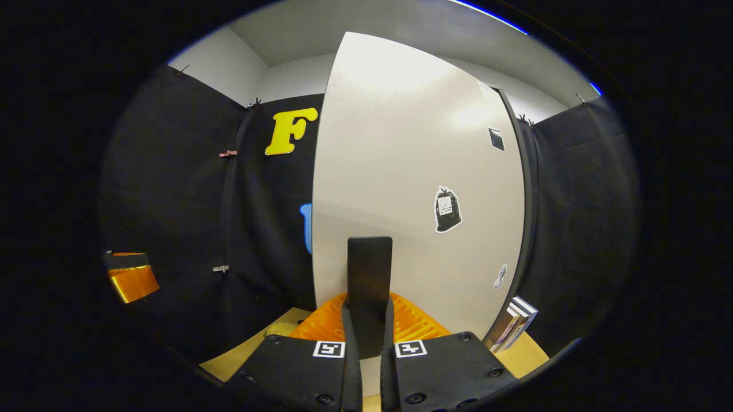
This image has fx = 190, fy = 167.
Operator: Pick the nearer of point (283, 298) and the door at pixel (412, 171).
Robot: the door at pixel (412, 171)
Operator: Which of point (519, 260) and point (255, 191) is the camera farther from?
Robot: point (255, 191)
Operator: What's the depth of point (449, 302) in this frame?
Robot: approx. 0.17 metres
Operator: Give the depth of point (467, 228) relative to the camera.
Robot: approx. 0.18 metres
Operator: How long would a straight line from the door at pixel (412, 171) to point (444, 158) be?
Robot: approx. 0.04 metres
